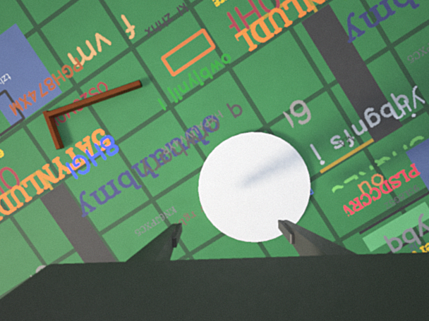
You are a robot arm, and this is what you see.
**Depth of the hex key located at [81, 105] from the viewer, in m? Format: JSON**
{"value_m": 0.180}

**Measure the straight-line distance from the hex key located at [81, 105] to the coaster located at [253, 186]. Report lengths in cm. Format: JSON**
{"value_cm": 15.6}

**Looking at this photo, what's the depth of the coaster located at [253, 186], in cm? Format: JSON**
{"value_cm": 18.3}

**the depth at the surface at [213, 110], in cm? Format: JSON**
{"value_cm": 18.4}

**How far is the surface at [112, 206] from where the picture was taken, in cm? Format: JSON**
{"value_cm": 19.0}

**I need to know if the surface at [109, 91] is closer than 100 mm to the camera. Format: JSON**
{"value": false}

